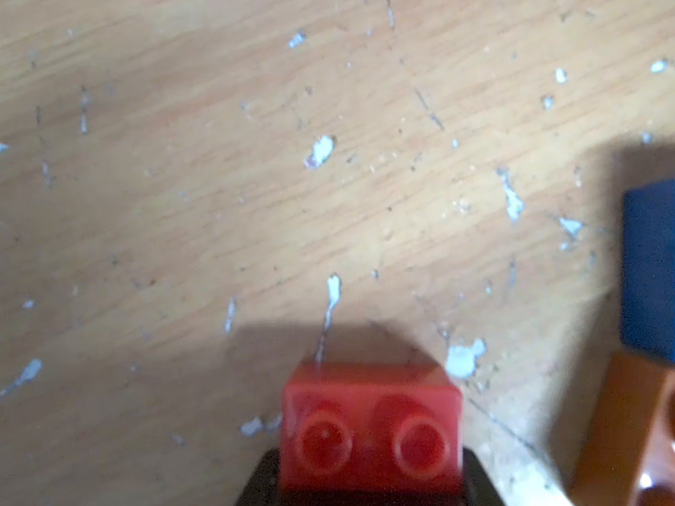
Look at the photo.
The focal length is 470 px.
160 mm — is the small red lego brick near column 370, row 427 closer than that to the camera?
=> Yes
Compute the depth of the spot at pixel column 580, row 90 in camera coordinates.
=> 100 mm
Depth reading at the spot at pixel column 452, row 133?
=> 101 mm
